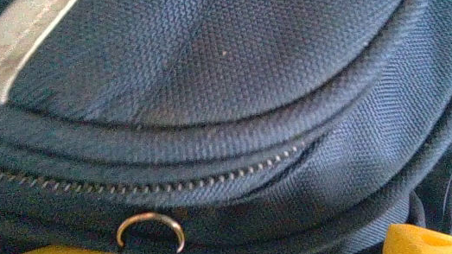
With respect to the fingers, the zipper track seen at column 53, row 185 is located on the left.
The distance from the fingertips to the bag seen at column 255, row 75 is 5 cm.
